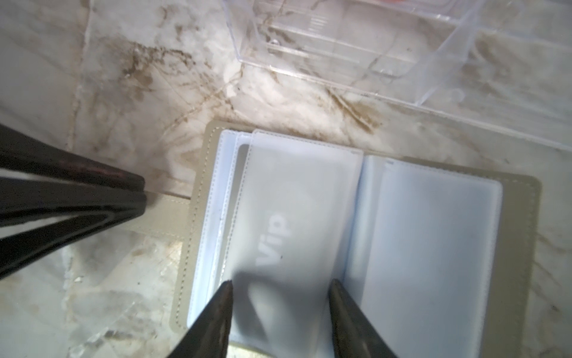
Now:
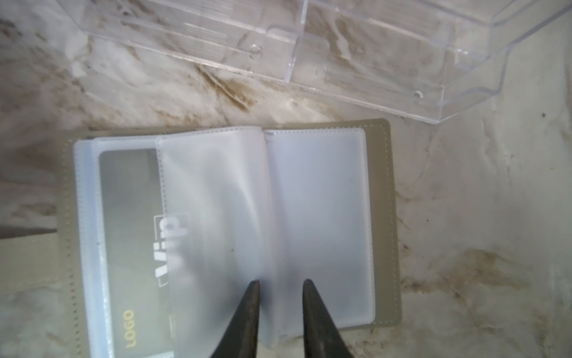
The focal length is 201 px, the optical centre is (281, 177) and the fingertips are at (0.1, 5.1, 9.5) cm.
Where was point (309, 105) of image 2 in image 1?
[439, 130]
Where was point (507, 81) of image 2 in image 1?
out of view
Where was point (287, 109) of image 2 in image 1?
[414, 133]
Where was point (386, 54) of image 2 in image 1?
[539, 76]
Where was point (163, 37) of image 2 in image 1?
[301, 63]
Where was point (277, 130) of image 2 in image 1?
[398, 161]
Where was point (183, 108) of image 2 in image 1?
[311, 127]
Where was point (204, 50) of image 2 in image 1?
[335, 74]
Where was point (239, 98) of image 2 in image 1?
[365, 120]
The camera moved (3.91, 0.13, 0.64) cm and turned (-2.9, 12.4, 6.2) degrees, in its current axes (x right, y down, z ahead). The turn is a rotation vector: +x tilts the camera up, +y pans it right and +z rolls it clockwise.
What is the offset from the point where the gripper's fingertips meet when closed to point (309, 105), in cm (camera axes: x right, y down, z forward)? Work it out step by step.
Match in image 1: (439, 130)
Lens distortion: small
Corrected for the turn = (439, 130) rotated by (2.9, -12.4, -6.2) degrees = (374, 113)
Shift in x = 374 - 309 = 65 px
Pixels from centre = 374 - 281 = 93 px
Depth = (focal length × move right - pixels from centre × move ahead) / shift = (201 × 3.91 - 93 × 0.64) / 65 = (785.91 - 59.52) / 65 = 726.39 / 65 = 11.2 cm
Right of the camera ≈ 1.6 cm
Down from the camera ≈ -3.8 cm
Offset = (right, down, depth) - fingertips = (1.6, -3.8, 11.2) - (0.1, 5.1, 9.5) = (1.5, -8.9, 1.7) cm
Would the fingertips close on that exact spot? no
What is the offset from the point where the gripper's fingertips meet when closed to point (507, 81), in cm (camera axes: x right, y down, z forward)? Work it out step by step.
Match in image 1: out of view, so can't triangulate
Depth by eye ≈ 13.2 cm
Right of the camera ≈ 14.9 cm
Down from the camera ≈ -5.9 cm
Offset = (right, down, depth) - fingertips = (14.9, -5.9, 13.2) - (0.1, 5.1, 9.5) = (14.8, -11.0, 3.7) cm
Would the fingertips close on that exact spot? no
